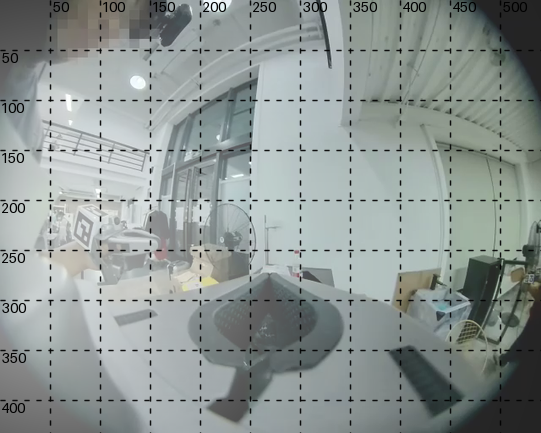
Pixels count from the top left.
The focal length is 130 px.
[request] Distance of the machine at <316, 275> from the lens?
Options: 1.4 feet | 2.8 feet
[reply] 2.8 feet
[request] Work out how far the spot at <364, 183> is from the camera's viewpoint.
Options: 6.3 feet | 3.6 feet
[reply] 3.6 feet
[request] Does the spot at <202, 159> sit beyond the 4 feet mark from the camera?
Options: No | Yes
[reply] Yes
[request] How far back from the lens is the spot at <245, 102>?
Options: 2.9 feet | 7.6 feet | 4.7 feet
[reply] 7.6 feet
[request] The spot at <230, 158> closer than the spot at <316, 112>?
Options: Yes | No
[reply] No
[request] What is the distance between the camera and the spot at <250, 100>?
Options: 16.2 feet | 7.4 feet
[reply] 7.4 feet
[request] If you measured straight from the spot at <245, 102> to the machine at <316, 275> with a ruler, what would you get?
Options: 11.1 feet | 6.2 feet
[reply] 11.1 feet
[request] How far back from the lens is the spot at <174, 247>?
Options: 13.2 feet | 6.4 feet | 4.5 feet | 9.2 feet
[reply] 9.2 feet
